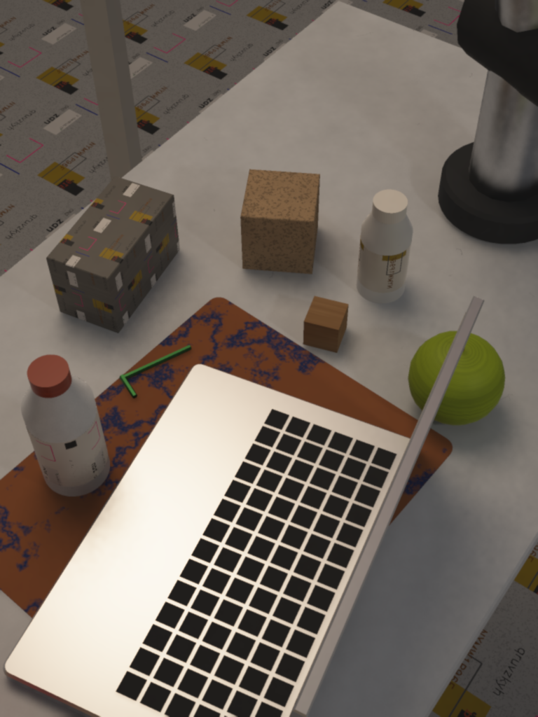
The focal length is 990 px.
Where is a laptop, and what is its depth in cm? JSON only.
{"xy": [224, 556], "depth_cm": 74.9}
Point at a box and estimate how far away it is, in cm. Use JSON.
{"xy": [115, 253], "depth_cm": 86.8}
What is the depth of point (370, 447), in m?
0.81
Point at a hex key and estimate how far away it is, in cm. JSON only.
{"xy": [148, 367], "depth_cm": 87.5}
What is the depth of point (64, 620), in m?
0.72
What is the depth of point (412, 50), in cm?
117.7
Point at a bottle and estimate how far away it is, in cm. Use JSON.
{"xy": [384, 248], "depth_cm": 87.0}
